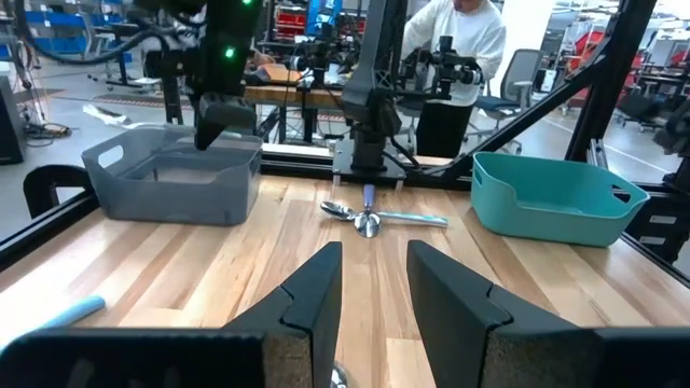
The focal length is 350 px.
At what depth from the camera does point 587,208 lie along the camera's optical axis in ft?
1.746

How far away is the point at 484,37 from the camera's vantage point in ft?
5.353

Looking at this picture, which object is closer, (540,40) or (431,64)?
(431,64)

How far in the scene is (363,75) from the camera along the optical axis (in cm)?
54.7

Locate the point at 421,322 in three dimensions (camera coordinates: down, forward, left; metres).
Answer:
(0.034, 0.093, -0.020)

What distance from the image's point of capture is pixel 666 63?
14.461ft

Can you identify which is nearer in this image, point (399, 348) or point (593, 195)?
point (399, 348)

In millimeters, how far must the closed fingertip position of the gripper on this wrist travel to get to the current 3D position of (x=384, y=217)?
390

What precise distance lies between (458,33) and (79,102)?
467.0 centimetres

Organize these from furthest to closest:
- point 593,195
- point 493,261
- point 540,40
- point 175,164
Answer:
point 540,40
point 175,164
point 593,195
point 493,261

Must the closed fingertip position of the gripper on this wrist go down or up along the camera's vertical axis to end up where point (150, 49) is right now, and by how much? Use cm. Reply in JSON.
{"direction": "up", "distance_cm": 17.0}

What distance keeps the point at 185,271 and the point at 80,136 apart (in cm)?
397.1

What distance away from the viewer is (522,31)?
4208mm

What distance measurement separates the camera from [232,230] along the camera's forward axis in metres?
0.438

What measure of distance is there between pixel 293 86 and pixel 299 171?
1105 millimetres

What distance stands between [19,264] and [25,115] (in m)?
4.172

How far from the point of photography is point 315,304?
0.214ft

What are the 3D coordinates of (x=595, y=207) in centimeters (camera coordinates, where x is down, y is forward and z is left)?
(1.6, 51.7, -37.1)

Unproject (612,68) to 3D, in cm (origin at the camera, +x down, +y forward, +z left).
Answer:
(-19.6, 52.7, -40.5)

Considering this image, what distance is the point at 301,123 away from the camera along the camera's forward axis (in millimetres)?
2777

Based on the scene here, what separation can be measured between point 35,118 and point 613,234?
4.512m

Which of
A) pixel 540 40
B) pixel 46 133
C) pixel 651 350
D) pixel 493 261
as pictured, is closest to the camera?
pixel 651 350

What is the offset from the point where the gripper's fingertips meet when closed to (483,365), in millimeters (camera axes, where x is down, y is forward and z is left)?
(11, -48, -14)

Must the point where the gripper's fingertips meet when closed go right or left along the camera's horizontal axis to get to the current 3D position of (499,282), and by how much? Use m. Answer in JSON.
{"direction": "right", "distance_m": 0.157}

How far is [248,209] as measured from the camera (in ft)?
1.526

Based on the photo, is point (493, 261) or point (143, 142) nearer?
point (493, 261)

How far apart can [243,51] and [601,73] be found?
20.82 inches
